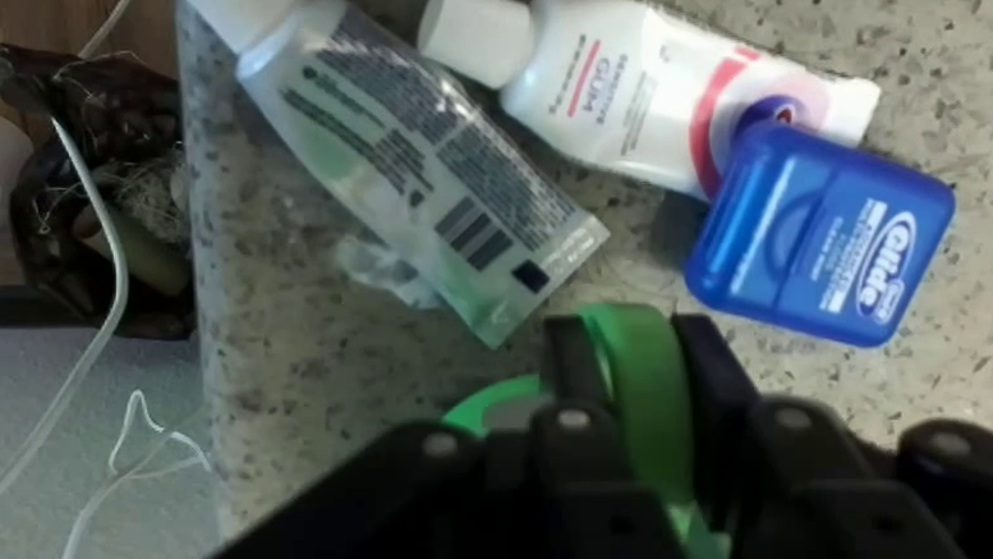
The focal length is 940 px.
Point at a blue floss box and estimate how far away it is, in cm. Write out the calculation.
Pixel: (824, 237)
Endpoints: (784, 328), (855, 147)
Size in the image = √((855 - 784)² + (328 - 147)²) = 194 px
Physical size ≈ 4.0 cm
Depth = focal length · physical size / size in the image = 940 · 4.0 / 194 = 19.4 cm
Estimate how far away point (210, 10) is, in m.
0.173
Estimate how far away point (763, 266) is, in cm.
19.1
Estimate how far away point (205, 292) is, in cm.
21.1
